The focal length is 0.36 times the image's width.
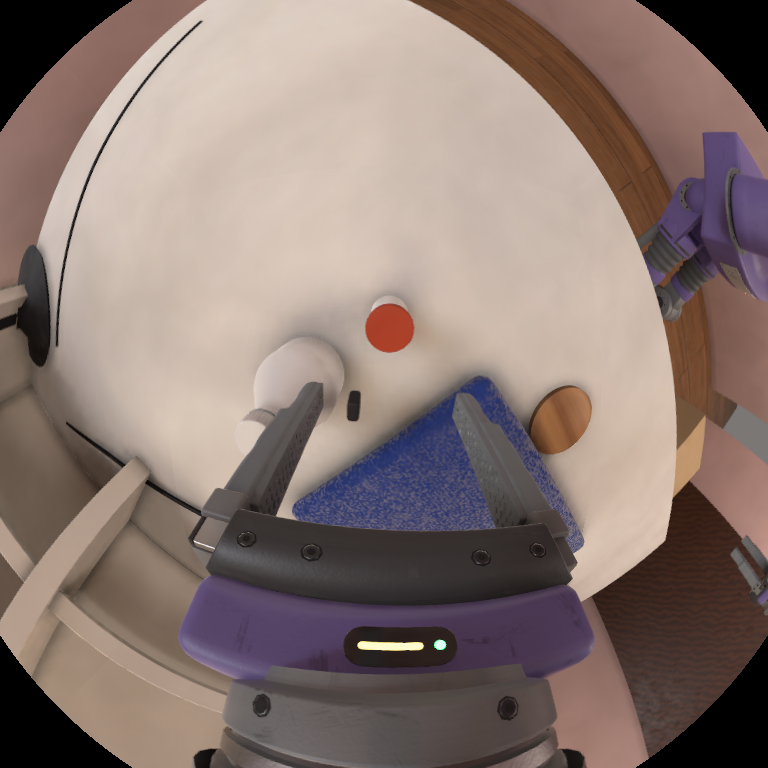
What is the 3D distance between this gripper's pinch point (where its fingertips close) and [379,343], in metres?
0.045

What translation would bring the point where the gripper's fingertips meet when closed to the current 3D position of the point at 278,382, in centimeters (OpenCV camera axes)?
(-8.4, -1.1, 3.4)

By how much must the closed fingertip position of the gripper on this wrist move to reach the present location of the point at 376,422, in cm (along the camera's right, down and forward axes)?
(-1.2, 3.4, 14.9)

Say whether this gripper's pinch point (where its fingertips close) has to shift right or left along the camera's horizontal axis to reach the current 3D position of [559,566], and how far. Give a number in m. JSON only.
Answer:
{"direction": "right", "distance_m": 0.037}

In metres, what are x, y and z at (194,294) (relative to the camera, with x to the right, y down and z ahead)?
(-0.223, -0.105, 0.260)

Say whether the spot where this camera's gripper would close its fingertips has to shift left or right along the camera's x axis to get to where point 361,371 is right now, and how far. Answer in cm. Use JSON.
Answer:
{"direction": "left", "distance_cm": 2.7}

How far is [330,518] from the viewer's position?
1.094 ft

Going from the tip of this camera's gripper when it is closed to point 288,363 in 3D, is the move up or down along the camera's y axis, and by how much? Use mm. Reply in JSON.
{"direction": "up", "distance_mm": 27}

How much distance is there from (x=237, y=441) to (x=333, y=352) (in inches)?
5.40

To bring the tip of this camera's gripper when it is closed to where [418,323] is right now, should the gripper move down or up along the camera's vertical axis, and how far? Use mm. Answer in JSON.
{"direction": "up", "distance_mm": 71}

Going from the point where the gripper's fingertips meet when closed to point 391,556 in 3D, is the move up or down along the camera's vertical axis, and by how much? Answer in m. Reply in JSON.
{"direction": "down", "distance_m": 0.027}

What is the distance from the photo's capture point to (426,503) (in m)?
0.319

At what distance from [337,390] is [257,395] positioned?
74 mm

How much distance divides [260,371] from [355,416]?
91 millimetres

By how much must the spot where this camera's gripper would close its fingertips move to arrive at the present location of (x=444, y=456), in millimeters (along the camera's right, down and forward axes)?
(63, 70, 124)

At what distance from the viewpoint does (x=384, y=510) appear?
325 millimetres

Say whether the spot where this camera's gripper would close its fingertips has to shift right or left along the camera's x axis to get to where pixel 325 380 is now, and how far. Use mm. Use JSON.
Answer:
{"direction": "left", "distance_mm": 52}

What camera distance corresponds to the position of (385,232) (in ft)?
0.787

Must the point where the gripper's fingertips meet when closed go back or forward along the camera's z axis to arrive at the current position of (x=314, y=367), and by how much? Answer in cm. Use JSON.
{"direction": "forward", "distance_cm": 5.6}

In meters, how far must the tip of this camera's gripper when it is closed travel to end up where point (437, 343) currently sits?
0.135
